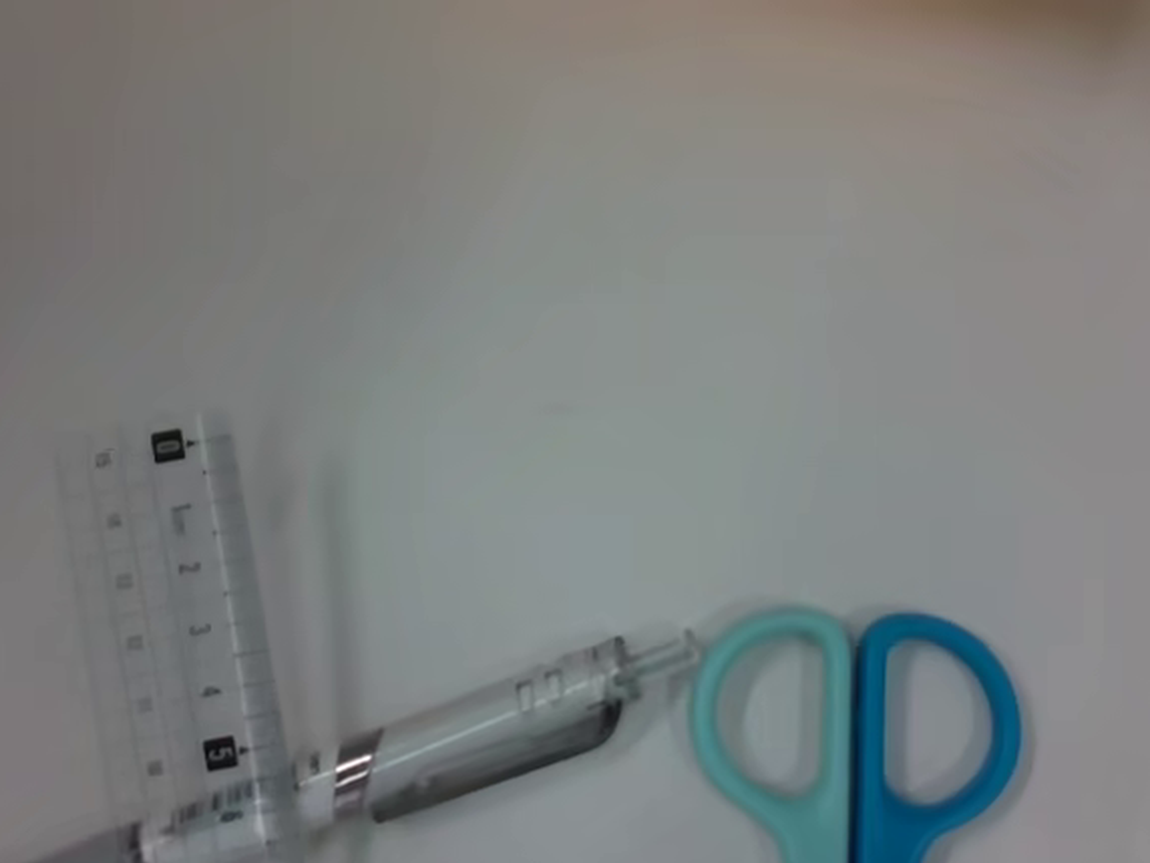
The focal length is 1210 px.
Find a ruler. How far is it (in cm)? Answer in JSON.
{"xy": [151, 493], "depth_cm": 20.1}
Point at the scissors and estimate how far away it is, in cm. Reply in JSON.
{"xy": [853, 839], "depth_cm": 19.7}
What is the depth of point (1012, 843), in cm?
19.8
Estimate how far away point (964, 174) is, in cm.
22.0
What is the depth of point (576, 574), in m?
0.210
